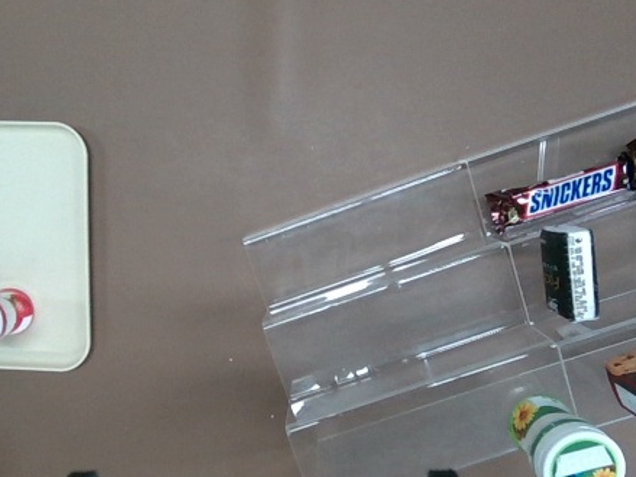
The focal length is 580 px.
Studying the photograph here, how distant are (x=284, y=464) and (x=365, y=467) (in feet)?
0.41

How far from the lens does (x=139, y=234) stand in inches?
23.55

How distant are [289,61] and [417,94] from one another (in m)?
0.13

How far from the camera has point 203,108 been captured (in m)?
0.59

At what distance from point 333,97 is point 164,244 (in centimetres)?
22.9

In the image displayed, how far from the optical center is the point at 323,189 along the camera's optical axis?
58.8 cm

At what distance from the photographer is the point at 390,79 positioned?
0.58 metres

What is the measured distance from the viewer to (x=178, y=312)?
60.2 cm

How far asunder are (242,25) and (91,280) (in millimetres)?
303

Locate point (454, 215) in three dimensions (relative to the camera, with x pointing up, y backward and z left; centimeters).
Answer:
(2.3, -58.4, -13.7)

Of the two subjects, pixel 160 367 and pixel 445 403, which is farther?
pixel 160 367

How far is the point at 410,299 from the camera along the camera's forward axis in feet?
1.94

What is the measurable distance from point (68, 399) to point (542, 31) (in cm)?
61.5

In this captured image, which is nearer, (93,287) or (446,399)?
(446,399)

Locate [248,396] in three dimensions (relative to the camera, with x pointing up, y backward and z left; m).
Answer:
(-0.170, -0.606, 0.075)

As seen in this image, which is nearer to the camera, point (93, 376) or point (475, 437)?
point (475, 437)

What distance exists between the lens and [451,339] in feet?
1.95

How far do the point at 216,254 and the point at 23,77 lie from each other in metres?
0.27

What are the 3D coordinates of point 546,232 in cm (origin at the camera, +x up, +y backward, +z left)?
(0.4, -49.4, -19.4)

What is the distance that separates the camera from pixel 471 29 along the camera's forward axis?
0.58m

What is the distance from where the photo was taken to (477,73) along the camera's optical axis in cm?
58.0
